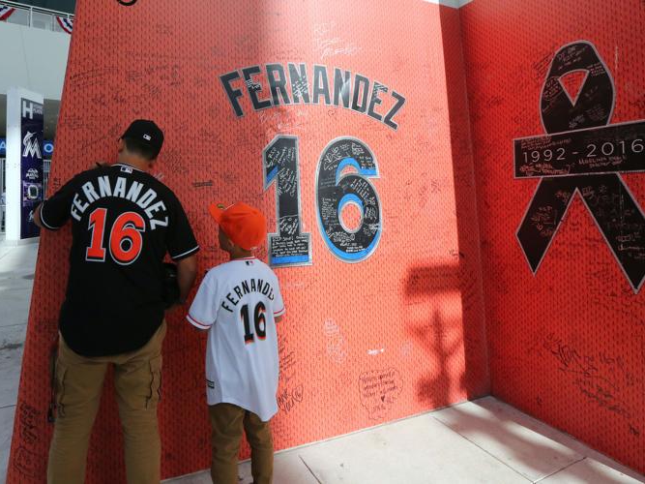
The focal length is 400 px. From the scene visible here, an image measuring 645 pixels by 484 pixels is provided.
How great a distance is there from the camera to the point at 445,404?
3.01 meters

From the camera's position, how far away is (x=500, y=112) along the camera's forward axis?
2.97m

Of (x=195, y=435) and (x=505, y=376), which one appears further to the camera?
(x=505, y=376)

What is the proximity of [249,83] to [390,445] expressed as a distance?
244cm

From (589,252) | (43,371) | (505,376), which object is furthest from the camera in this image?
(505,376)

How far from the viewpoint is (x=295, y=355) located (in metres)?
2.51

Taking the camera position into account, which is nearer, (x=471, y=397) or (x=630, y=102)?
(x=630, y=102)

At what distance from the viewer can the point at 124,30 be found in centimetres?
222

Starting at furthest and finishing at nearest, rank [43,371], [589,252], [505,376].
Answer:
[505,376]
[589,252]
[43,371]

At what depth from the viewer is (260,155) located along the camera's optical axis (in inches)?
97.6

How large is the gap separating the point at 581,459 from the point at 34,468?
3.01m

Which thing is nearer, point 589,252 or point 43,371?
point 43,371

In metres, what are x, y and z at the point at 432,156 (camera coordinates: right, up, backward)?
(0.84, 0.65, -3.03)

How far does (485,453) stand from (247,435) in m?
1.48

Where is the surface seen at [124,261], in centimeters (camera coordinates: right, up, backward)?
(-83, -8, -167)

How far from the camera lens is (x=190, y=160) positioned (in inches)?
90.5

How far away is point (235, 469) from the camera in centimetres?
184

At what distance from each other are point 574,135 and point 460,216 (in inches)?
37.0

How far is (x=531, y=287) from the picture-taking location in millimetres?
2822

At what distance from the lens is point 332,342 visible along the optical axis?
263cm

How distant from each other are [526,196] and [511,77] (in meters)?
0.88

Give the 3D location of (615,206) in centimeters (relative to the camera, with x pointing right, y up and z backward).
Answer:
(170, 20, -230)

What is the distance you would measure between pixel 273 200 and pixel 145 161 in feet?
2.72
